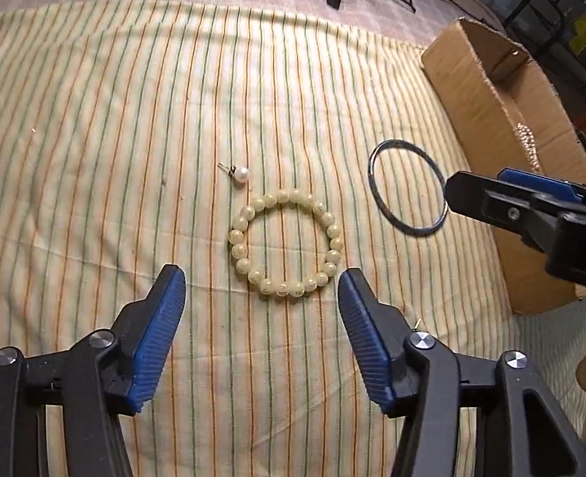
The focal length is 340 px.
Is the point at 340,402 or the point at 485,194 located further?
the point at 340,402

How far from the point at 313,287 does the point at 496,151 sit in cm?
17.9

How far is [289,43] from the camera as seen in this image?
227mm

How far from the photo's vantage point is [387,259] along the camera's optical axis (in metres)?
0.200

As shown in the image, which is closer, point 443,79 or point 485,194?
point 485,194

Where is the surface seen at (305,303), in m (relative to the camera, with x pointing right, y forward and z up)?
(0.007, 0.175, -0.034)

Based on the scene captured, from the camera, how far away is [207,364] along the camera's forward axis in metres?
0.150

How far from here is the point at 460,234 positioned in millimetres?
231

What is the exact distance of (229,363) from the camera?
15.3 centimetres

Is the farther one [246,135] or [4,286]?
[246,135]

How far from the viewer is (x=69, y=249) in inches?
5.44

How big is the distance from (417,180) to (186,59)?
18.1 centimetres

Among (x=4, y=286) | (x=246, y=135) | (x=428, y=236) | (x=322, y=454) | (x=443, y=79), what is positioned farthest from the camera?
(x=443, y=79)

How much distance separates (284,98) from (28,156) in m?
0.164

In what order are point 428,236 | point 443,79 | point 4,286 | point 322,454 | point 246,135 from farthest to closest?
point 443,79 > point 428,236 > point 246,135 > point 322,454 > point 4,286

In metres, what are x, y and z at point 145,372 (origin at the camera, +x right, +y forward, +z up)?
(-0.034, 0.072, -0.033)

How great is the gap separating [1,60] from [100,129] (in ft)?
0.341

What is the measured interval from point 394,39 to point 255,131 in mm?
209

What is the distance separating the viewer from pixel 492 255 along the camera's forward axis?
0.240 metres

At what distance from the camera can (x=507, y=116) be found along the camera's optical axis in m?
0.202

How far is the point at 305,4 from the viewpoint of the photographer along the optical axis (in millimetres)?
257

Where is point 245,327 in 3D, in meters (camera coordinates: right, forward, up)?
(-0.022, 0.161, -0.044)

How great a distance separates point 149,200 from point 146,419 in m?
0.110
